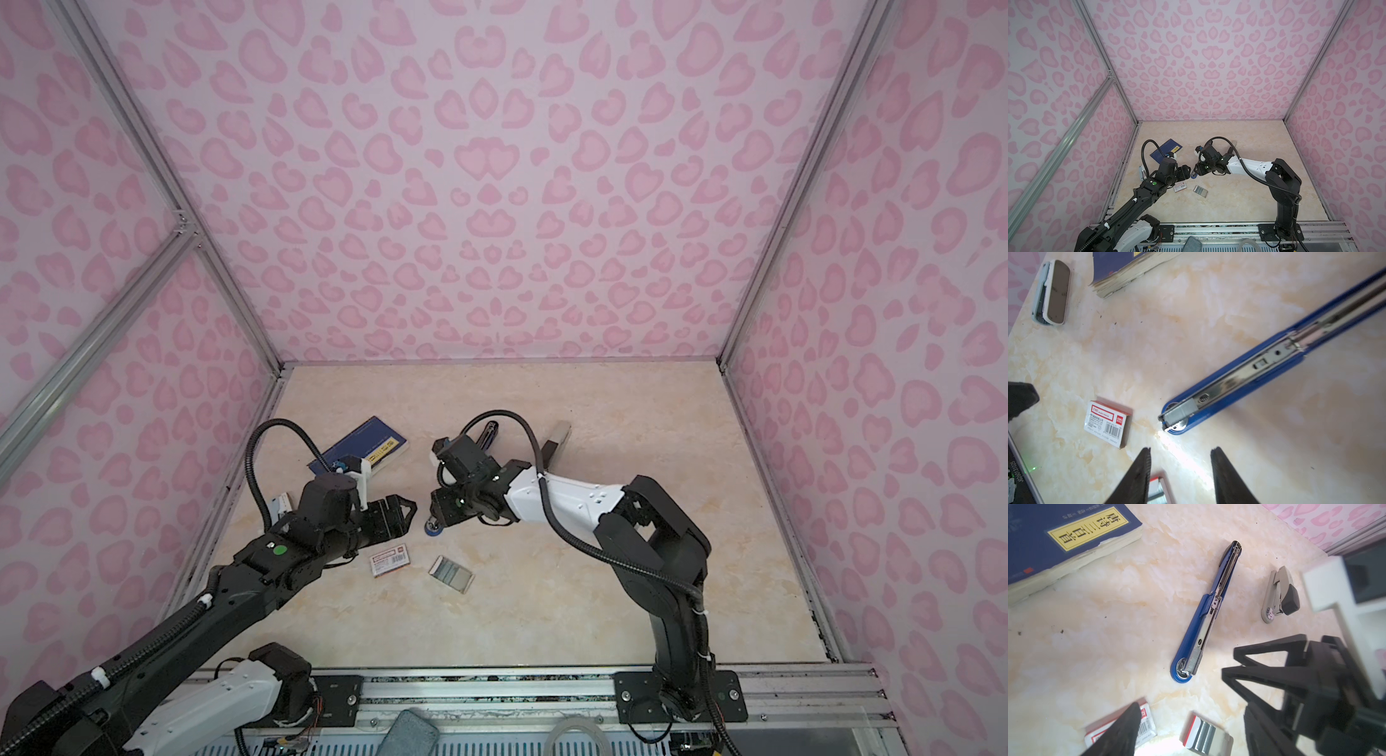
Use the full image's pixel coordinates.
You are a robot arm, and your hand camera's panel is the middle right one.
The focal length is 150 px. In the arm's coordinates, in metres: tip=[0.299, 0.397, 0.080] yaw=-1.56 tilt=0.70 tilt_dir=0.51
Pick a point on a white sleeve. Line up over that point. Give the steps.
White sleeve: at (1108, 424)
Going straight down, the gripper lands at: (1204, 429)
Gap right in the image ≈ -0.125 m
Gap up in the image ≈ -0.002 m
Image right, in the arm's axes = (cos(yaw), sin(yaw)) = (cos(-1.56), sin(-1.56)) = (0.011, -1.000)
Image up, in the arm's axes = (-sin(yaw), cos(yaw)) = (1.000, 0.011)
Move = gap right * image right + gap up * image up = -0.125 * (0.011, -1.000) + (-0.002) * (1.000, 0.011) = (-0.003, 0.125) m
Target = tip + move = (0.299, 0.397) + (-0.003, 0.125) = (0.296, 0.522) m
Length of the move = sqrt((-0.003)^2 + 0.125^2) = 0.125 m
Lined up before the move (within 0.02 m)? 0.125 >= 0.02, so no
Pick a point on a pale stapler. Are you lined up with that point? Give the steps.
Pale stapler: at (1052, 292)
Going straight down, the gripper lands at: (1204, 429)
Gap right in the image ≈ -0.245 m
Gap up in the image ≈ 0.191 m
Image right, in the arm's axes = (cos(yaw), sin(yaw)) = (cos(-1.56), sin(-1.56)) = (0.011, -1.000)
Image up, in the arm's axes = (-sin(yaw), cos(yaw)) = (1.000, 0.011)
Move = gap right * image right + gap up * image up = -0.245 * (0.011, -1.000) + 0.191 * (1.000, 0.011) = (0.188, 0.247) m
Target = tip + move = (0.299, 0.397) + (0.188, 0.247) = (0.487, 0.644) m
Length of the move = sqrt(0.188^2 + 0.247^2) = 0.310 m
Lined up (within 0.02 m)? 0.310 >= 0.02, so no
